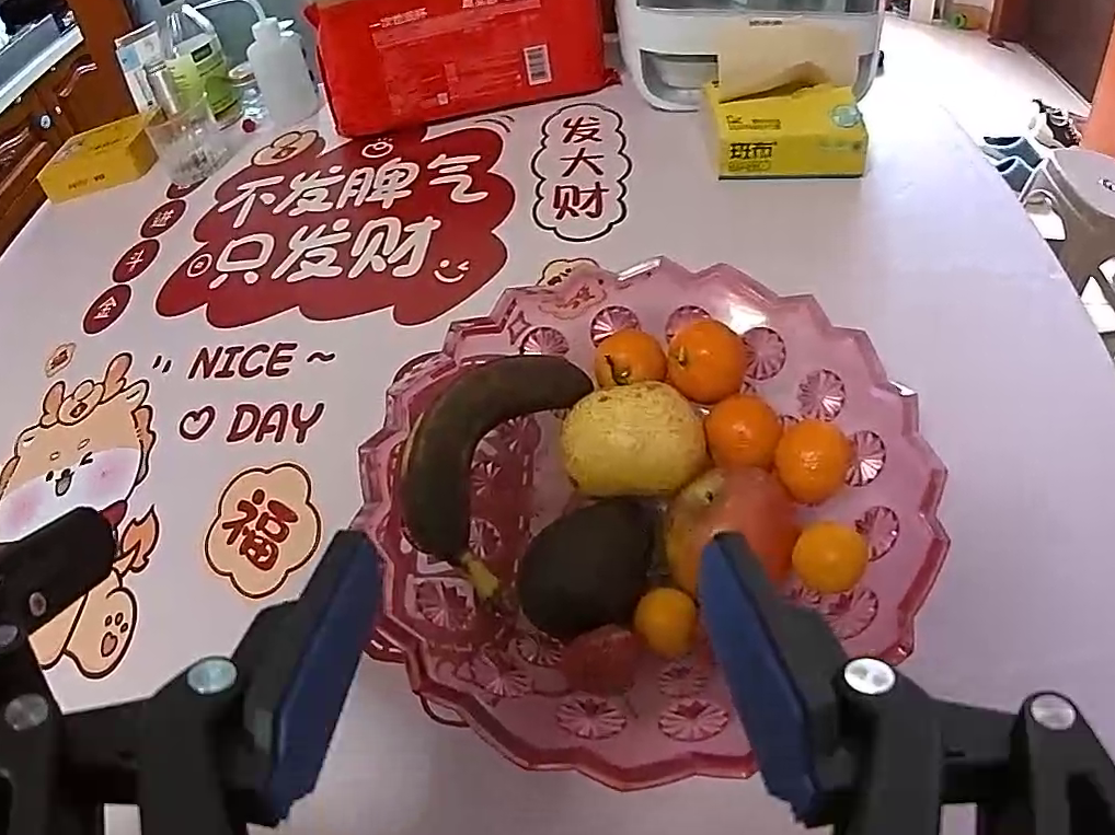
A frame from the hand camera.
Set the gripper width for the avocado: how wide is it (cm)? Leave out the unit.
6.3
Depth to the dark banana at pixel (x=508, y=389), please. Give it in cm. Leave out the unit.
33.9
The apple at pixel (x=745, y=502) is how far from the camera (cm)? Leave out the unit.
28.5
